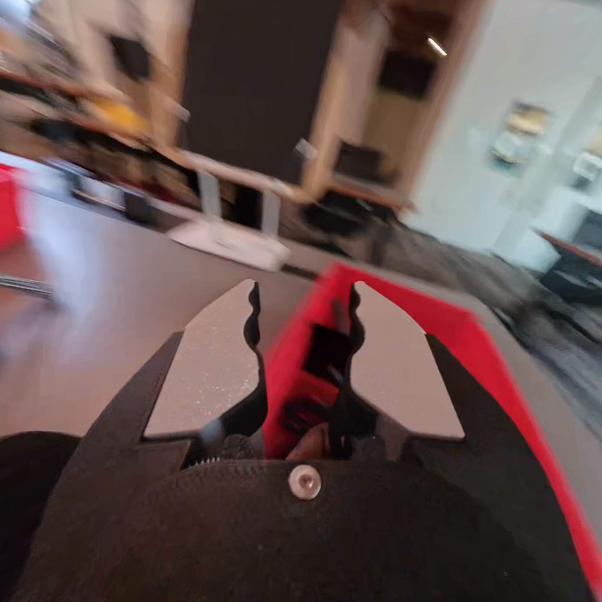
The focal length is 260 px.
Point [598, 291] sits 201.3 centimetres from the camera.
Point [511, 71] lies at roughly 334.2 centimetres from the camera.
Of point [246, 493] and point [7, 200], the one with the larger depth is point [7, 200].
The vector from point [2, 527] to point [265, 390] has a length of 21.8 centimetres.
